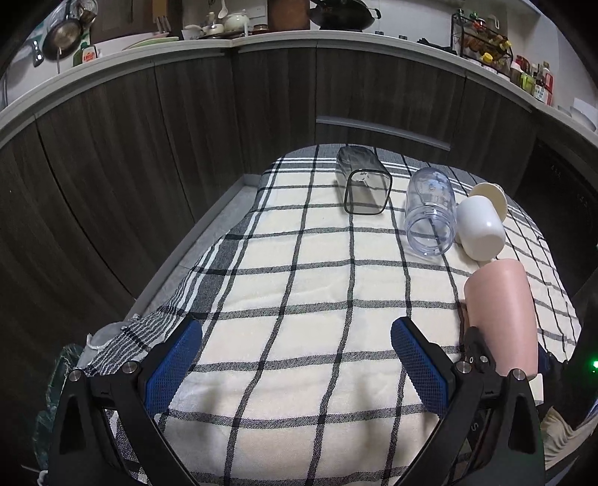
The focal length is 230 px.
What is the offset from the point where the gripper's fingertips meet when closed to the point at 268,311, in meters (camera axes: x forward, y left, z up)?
(0.066, 0.025, -0.016)

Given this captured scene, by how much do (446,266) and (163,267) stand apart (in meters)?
0.861

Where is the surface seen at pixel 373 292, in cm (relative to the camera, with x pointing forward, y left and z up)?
(20.9, -7.4, -3.7)

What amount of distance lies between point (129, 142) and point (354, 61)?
32.32 inches

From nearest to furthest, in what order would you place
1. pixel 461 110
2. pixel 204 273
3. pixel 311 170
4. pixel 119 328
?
pixel 119 328
pixel 204 273
pixel 311 170
pixel 461 110

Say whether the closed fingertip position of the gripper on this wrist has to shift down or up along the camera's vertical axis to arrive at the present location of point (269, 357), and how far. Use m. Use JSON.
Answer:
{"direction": "down", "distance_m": 0.047}

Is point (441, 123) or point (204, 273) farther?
point (441, 123)

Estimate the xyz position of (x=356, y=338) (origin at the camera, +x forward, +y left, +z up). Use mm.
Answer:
(177, -50, -70)

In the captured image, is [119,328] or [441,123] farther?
[441,123]

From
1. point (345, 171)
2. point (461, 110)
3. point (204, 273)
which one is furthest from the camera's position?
point (461, 110)

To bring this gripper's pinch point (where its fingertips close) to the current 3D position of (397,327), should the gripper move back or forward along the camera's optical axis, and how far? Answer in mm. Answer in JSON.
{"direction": "back", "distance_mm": 29}

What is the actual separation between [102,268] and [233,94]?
893 mm

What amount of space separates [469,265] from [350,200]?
0.187 meters

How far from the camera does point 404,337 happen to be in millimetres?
92

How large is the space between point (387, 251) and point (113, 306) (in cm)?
75.4

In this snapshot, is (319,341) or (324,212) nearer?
(319,341)

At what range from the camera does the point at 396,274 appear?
22.3 cm

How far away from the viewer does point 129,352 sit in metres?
0.134

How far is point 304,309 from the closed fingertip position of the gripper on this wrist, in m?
0.069

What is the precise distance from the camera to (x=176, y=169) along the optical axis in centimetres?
69.2

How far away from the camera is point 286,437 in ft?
0.404

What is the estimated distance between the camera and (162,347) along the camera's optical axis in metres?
0.076

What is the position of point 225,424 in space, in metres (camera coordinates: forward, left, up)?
(0.128, 0.051, -0.124)

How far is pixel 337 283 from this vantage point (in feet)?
0.711

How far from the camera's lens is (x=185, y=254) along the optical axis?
34.91 inches

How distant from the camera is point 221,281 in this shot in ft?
0.719

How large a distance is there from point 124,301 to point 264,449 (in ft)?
2.330
